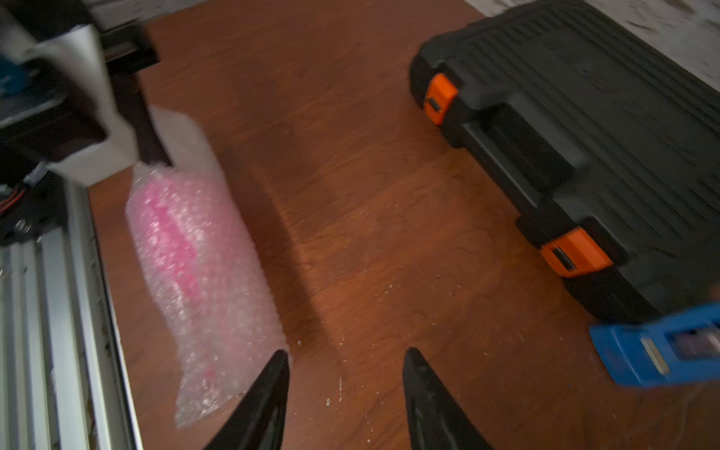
the roll at 202,264 horizontal offset from tool tip (millimetres): left by 113
forward end effector travel left to the roll at 202,264 (millimetres): 96
